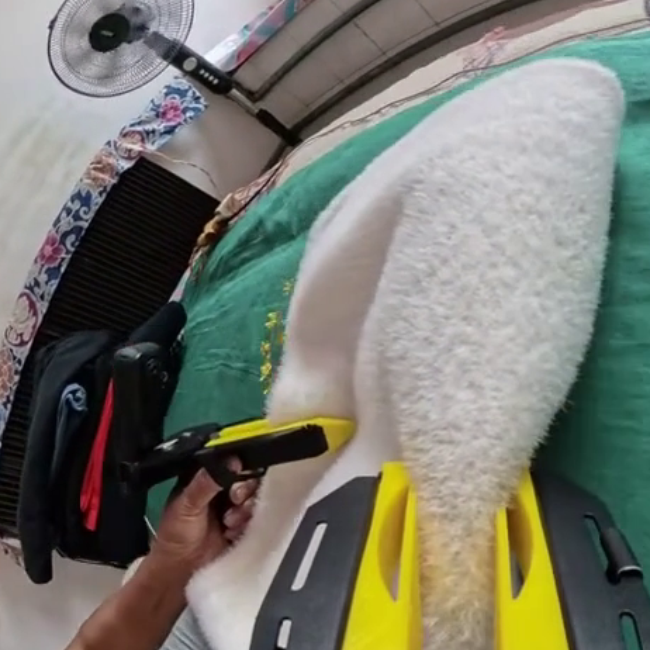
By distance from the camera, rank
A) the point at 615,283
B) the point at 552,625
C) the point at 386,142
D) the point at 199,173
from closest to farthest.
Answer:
the point at 552,625 → the point at 615,283 → the point at 386,142 → the point at 199,173

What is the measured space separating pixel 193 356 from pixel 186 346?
0.104 m

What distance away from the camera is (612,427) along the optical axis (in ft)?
0.526

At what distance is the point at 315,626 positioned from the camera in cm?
6.1

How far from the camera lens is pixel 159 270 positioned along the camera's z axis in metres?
1.422

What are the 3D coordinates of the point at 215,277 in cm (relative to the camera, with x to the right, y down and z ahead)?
(-26.8, -12.3, 101.0)

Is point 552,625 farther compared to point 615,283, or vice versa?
point 615,283

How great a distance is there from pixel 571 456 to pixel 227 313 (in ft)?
2.254

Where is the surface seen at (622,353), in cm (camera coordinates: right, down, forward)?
(15.8, 0.5, 17.5)

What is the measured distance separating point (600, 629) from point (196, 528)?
0.961 feet

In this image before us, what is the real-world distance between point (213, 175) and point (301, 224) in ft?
3.560

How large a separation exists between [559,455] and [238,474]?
20.5cm

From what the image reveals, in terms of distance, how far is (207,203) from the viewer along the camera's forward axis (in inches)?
60.05

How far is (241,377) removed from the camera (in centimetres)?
59.1

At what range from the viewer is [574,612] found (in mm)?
47

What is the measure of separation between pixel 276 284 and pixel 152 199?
3.377 feet

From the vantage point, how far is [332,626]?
60 millimetres

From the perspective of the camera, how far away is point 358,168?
585mm

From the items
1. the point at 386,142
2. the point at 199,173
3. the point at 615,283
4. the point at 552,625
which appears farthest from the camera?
the point at 199,173

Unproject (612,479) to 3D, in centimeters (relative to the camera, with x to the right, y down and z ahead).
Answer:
(14.0, 6.9, 14.7)

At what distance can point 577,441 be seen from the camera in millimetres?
172
